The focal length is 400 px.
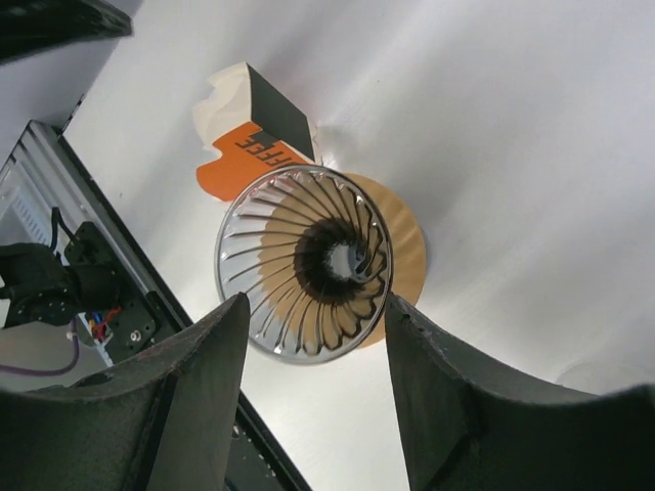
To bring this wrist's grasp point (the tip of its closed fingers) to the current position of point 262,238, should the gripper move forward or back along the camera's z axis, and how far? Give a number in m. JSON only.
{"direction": "forward", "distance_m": 0.115}

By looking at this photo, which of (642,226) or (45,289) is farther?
(45,289)

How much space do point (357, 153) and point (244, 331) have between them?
30.8 cm

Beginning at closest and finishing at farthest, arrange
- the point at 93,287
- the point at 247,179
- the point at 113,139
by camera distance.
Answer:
the point at 247,179
the point at 93,287
the point at 113,139

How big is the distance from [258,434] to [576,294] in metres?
0.362

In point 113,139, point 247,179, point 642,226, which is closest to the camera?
point 642,226

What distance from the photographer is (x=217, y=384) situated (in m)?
0.101

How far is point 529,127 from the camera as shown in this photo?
348 millimetres

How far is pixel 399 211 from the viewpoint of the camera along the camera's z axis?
0.834ft

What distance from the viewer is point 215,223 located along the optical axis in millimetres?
484

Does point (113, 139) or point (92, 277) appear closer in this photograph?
point (92, 277)

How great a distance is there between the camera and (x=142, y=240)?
1.740 feet

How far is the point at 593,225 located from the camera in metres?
0.330

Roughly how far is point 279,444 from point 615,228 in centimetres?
39.4

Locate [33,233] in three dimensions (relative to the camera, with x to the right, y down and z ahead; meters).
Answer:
(-0.464, -0.024, 0.625)

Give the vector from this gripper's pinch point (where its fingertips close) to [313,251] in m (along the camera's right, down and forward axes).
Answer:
(-0.006, -0.019, 0.130)

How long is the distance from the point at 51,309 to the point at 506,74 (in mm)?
528

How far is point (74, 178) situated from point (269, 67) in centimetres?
35.3

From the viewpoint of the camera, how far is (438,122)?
0.379 meters

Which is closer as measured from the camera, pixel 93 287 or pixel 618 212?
pixel 618 212

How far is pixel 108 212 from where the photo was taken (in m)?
0.562

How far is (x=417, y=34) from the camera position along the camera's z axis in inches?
15.22

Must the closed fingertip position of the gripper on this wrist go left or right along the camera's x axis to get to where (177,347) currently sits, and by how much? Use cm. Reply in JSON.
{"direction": "left", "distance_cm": 3.1}

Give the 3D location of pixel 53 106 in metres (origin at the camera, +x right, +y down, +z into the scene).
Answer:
(-0.439, -0.228, 0.636)

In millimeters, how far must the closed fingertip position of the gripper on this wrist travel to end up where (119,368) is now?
79

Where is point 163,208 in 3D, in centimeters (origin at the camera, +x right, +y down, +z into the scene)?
(-21.3, -5.3, 51.8)

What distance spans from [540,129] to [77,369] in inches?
26.02
